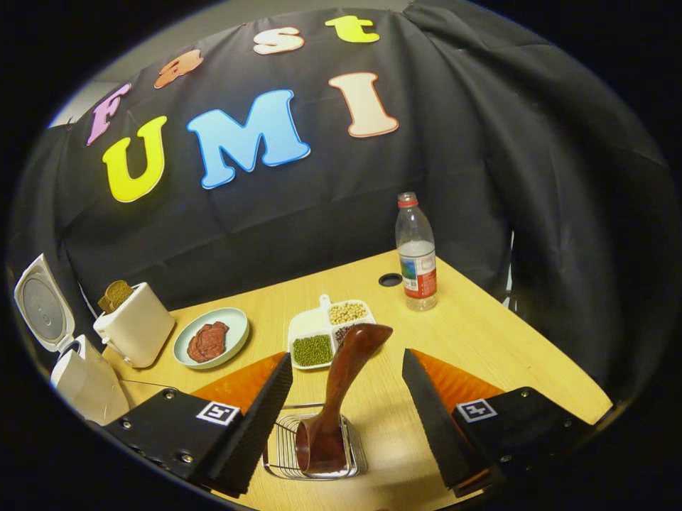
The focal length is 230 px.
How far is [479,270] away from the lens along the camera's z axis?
64.6 cm

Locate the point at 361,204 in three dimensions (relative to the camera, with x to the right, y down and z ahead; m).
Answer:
(0.061, -0.178, 0.680)

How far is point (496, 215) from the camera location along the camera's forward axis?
0.558m

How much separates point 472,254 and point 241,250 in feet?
2.406

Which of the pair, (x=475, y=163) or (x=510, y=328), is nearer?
(x=510, y=328)

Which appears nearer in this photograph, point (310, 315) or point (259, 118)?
point (310, 315)

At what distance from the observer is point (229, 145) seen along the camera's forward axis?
0.560m

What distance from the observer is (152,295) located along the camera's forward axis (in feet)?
1.457

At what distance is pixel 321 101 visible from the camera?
55.0 centimetres

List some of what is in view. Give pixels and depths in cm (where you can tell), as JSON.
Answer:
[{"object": "light wooden table", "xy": [494, 341], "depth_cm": 26.0}, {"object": "white divided dish", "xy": [323, 327], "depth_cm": 39.3}, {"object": "white toaster", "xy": [135, 325]}, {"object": "pale green round plate", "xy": [213, 338], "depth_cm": 39.8}, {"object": "wire-mesh chopstick holder", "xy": [353, 448]}, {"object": "red cap", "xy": [407, 201], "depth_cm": 31.8}]

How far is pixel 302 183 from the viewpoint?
25.11 inches

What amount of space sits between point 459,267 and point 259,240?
655 mm

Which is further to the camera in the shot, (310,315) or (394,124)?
(394,124)

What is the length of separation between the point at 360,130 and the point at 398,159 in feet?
0.513

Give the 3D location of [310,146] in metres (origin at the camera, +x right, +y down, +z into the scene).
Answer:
(-0.093, -0.365, 0.602)

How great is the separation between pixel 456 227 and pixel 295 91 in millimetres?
712

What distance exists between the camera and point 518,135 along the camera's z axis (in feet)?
1.241

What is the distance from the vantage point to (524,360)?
20.2 centimetres
